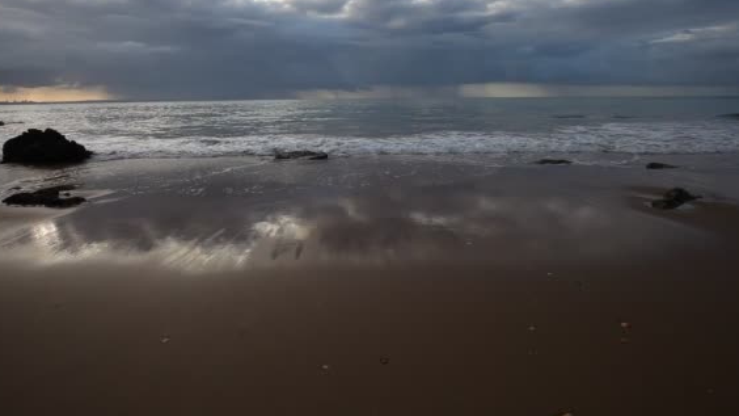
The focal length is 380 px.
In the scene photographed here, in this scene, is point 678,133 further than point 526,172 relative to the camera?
Yes

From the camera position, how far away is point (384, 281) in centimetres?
541

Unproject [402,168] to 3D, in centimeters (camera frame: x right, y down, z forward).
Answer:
(124, -148, 1447)

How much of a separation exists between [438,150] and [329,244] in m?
13.4

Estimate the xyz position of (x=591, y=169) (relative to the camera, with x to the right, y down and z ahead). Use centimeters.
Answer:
(799, -137, 1408)

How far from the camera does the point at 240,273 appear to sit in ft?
18.4

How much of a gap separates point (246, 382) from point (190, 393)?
48 cm

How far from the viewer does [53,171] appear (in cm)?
1500

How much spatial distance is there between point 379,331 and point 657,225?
6699mm

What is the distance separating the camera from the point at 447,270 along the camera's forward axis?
18.8 feet

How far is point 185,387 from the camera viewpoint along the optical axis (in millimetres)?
3415

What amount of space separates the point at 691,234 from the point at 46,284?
10707 mm

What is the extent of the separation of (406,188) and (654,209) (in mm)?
5913

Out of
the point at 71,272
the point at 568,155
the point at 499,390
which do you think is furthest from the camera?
the point at 568,155

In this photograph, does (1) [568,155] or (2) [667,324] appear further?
(1) [568,155]

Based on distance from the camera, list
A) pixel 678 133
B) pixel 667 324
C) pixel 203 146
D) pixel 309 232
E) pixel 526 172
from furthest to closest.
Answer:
pixel 678 133 > pixel 203 146 > pixel 526 172 > pixel 309 232 > pixel 667 324

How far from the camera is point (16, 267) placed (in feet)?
19.2

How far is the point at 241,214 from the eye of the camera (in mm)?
8569

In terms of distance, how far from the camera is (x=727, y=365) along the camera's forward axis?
374 centimetres

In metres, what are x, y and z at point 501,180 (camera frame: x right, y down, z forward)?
(4.13, -0.86, 12.21)

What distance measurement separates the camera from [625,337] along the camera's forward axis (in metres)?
4.14

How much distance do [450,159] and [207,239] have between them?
11.8 meters

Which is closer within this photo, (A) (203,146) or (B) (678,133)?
(A) (203,146)
